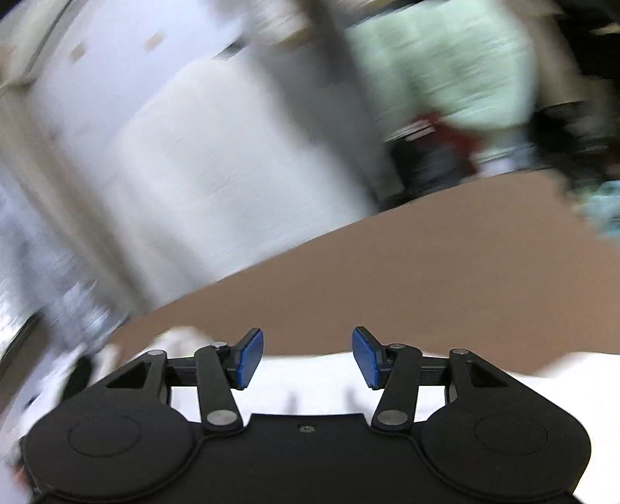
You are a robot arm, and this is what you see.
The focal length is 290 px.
> Distance from camera to the spot at (180, 164): does it exceed 40 centimetres?
A) Yes
B) No
A
> Could you work out the distance between the spot at (439, 114) and the spot at (206, 198)?
A) 328.9 centimetres
B) 31.8 centimetres
C) 150.9 centimetres
D) 69.3 centimetres
D
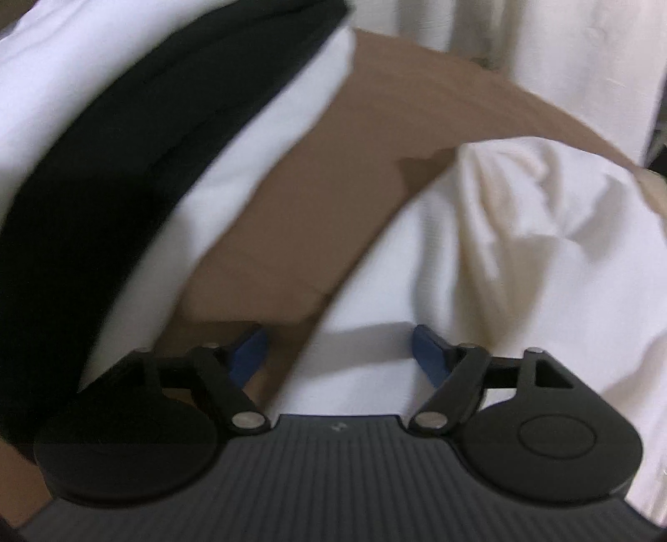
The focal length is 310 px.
> Distance from camera to the spot at (330, 341): does it exceed 5.9 centimetres?
A) No
B) Yes
B
> Could you work out the distance between the spot at (399, 461) and the spot at (330, 341)?
A) 13.8 centimetres
B) 9.6 centimetres
B
